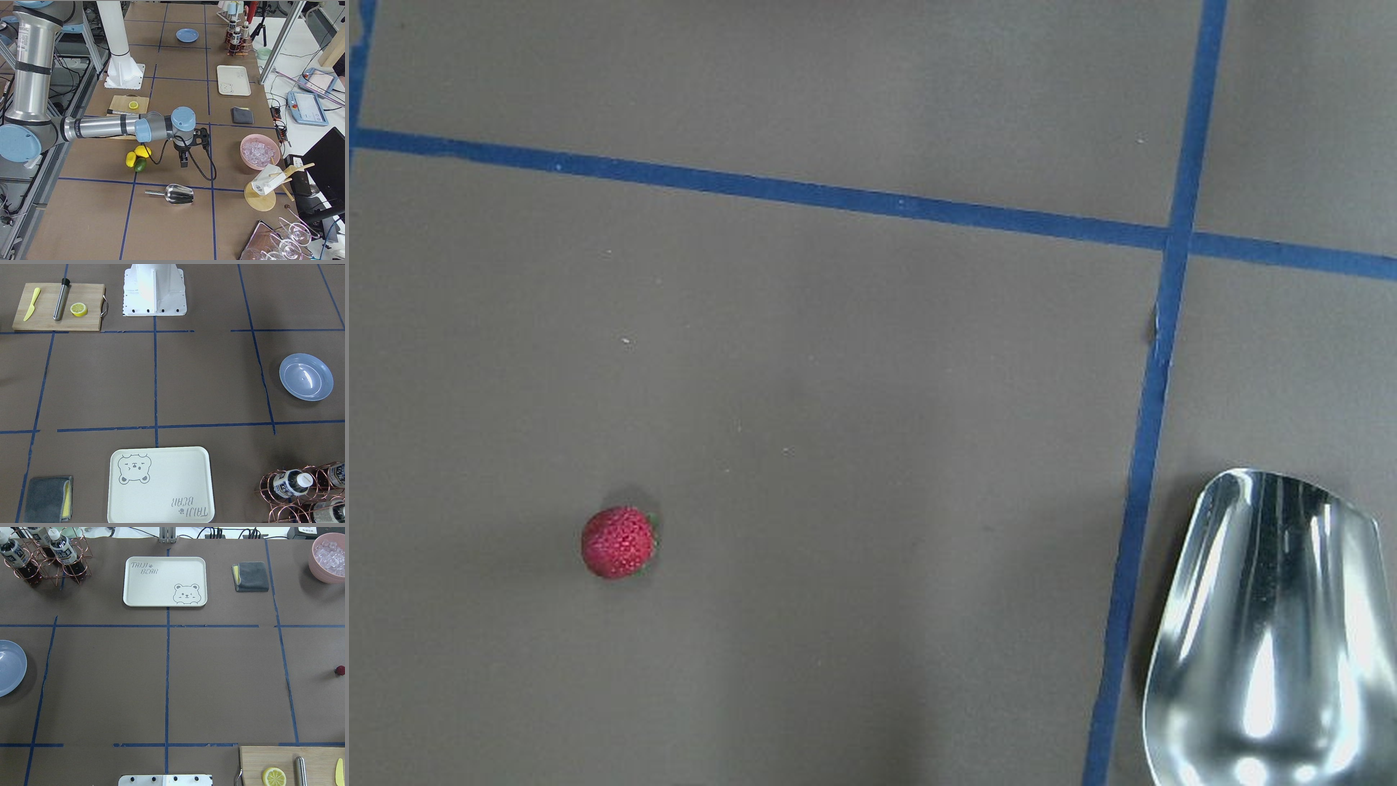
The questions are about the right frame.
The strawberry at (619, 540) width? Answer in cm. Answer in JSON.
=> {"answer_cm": 3.1}
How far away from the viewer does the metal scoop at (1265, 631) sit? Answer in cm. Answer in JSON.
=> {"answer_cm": 31.1}
